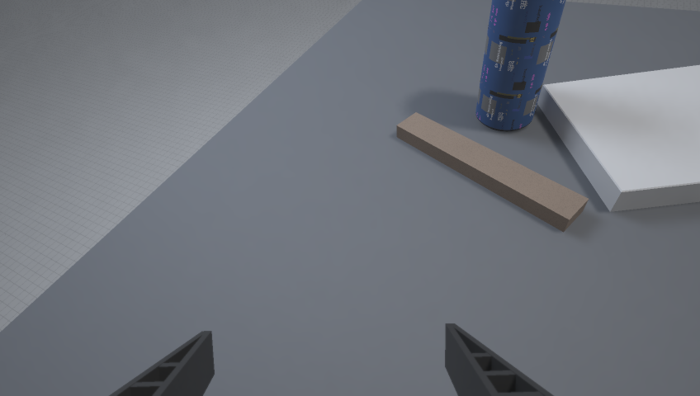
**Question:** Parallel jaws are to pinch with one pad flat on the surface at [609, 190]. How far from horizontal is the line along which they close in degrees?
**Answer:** 0 deg.

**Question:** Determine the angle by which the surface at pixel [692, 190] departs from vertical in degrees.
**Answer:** 0 deg.

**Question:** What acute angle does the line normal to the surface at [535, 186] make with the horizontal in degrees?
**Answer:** 90 deg.

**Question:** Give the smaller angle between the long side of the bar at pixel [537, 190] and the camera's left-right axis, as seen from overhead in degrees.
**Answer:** 48 deg.

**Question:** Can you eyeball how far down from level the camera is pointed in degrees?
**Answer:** 47 deg.

